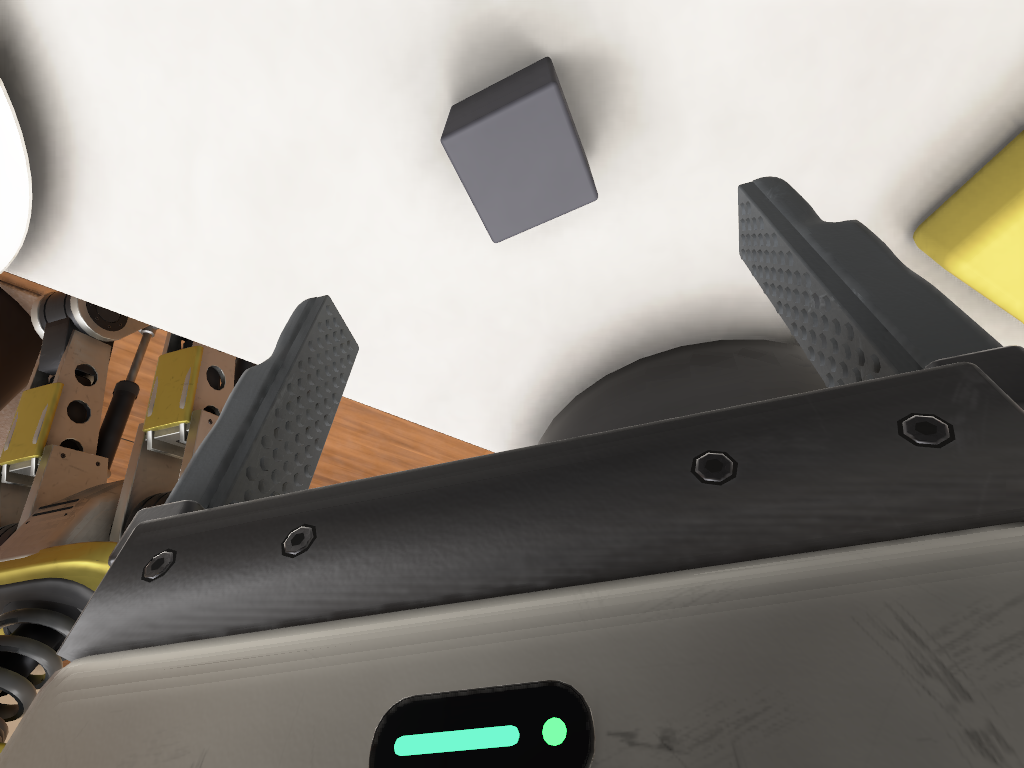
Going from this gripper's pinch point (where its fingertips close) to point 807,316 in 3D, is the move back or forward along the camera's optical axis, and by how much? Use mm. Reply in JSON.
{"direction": "back", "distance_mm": 43}

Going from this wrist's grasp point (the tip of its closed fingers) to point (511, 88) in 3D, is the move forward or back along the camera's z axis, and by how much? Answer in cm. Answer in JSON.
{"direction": "forward", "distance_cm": 7.2}

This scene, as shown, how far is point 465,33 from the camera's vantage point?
23.3 centimetres

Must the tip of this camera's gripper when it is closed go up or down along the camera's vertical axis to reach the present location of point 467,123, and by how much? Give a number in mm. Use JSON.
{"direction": "up", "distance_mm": 71}

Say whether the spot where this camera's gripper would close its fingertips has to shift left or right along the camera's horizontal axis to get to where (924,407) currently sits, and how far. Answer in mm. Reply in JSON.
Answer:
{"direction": "right", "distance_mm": 39}

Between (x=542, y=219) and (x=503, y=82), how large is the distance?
0.063 metres

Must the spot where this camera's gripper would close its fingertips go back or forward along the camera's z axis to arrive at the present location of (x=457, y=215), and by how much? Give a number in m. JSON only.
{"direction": "forward", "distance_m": 0.137}

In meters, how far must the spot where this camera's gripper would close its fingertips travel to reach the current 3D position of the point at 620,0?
0.155

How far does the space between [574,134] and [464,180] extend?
0.156 ft

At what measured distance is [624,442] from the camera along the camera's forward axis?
6.5 centimetres

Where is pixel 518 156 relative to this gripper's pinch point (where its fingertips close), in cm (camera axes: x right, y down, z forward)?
(-0.2, -6.1, 6.8)

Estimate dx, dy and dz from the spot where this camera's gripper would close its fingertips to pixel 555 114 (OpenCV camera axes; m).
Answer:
(0.012, -0.073, 0.058)

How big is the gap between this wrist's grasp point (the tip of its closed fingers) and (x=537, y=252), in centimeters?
15.6

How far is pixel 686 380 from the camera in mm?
307

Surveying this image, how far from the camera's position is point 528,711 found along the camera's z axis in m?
0.045

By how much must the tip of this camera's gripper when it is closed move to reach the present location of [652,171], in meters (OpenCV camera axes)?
(0.066, -0.076, 0.121)

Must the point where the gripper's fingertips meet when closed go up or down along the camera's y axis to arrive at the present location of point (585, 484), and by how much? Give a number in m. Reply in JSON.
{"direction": "down", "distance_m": 0.042}

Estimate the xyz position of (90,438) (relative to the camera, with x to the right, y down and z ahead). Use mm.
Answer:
(-636, 82, 821)

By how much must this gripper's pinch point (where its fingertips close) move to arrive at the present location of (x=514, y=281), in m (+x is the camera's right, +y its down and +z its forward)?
(-0.003, -0.029, 0.162)

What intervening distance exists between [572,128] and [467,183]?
0.154 ft
